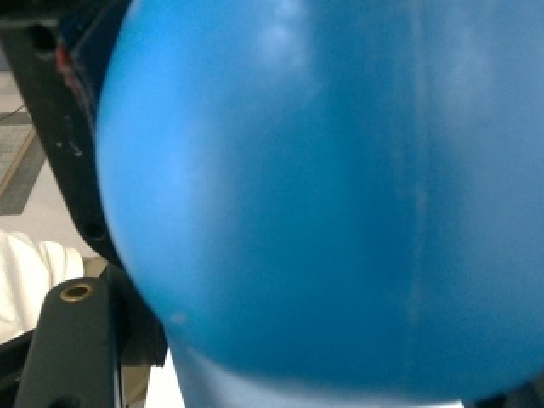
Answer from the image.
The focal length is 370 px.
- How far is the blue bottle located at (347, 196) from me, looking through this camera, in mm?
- Approximately 48 millimetres.
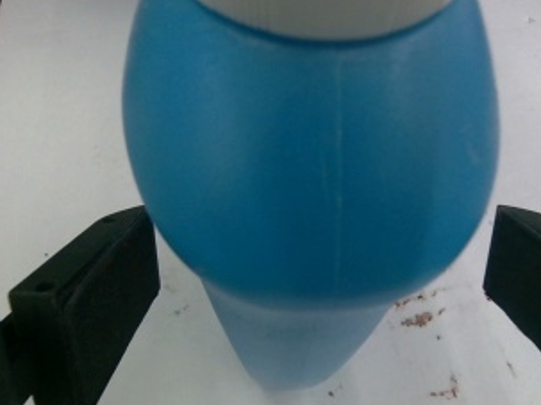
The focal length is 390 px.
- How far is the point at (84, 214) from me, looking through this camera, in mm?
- Approximately 221 millimetres.
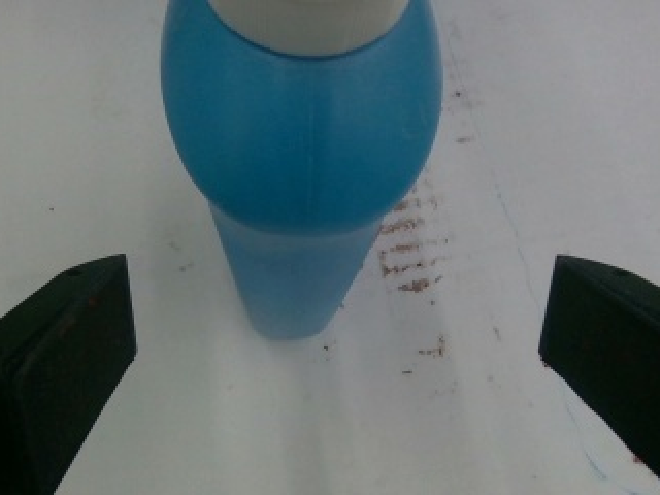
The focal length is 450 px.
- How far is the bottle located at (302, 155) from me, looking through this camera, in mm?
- Approximately 70 millimetres.
